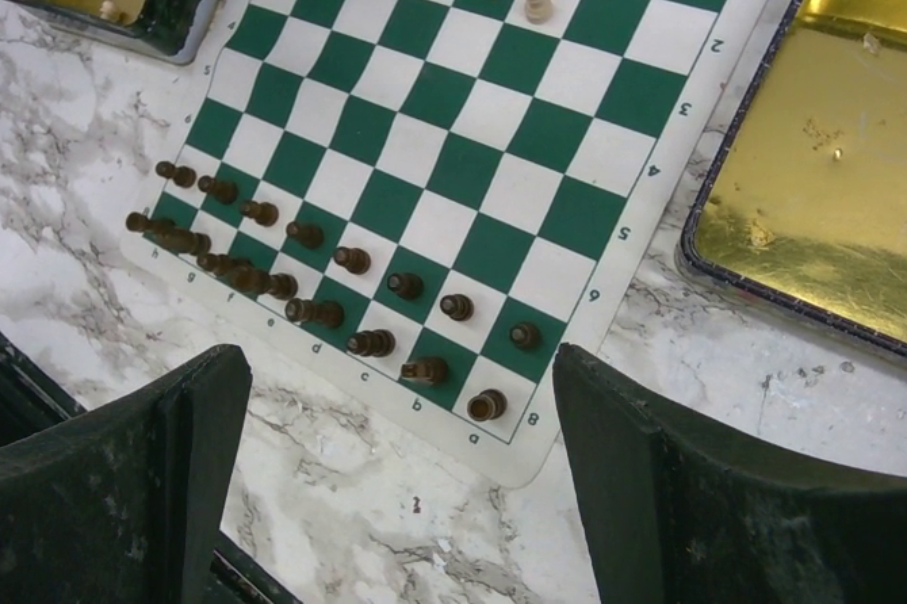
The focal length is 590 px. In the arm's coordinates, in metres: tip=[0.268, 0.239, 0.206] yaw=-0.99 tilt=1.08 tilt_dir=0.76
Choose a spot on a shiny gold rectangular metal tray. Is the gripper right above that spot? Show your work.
Shiny gold rectangular metal tray: pixel (835, 230)
Spot straight below the gripper: (521, 372)
Offset right in the picture ~ 0.155 m
Offset up in the picture ~ 0.065 m
Picture right, in the arm's axes = (cos(yaw), sin(yaw)) = (cos(-0.99), sin(-0.99)) = (0.549, -0.836)
Picture up, in the arm's axes = (-sin(yaw), cos(yaw)) = (0.836, 0.549)
Move = offset right * picture right + offset up * picture up = 0.155 * (0.549, -0.836) + 0.065 * (0.836, 0.549) = (0.139, -0.094) m
New position = tip + move = (0.268, 0.239) + (0.139, -0.094) = (0.407, 0.145) m
Length of the move = sqrt(0.139**2 + (-0.094)**2) = 0.168 m
Lined up (within 0.02 m)? 0.168 >= 0.02, so no
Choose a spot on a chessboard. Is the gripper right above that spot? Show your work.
Chessboard: pixel (401, 203)
Spot straight below the gripper: (521, 372)
Offset right in the picture ~ -0.068 m
Offset up in the picture ~ 0.104 m
Picture right, in the arm's axes = (cos(yaw), sin(yaw)) = (cos(-0.99), sin(-0.99)) = (0.549, -0.836)
Picture up, in the arm's axes = (-sin(yaw), cos(yaw)) = (0.836, 0.549)
Move = offset right * picture right + offset up * picture up = -0.068 * (0.549, -0.836) + 0.104 * (0.836, 0.549) = (0.050, 0.114) m
New position = tip + move = (0.268, 0.239) + (0.050, 0.114) = (0.318, 0.353) m
Length of the move = sqrt(0.050**2 + 0.114**2) = 0.124 m
Lined up (within 0.02 m)? 0.124 >= 0.02, so no
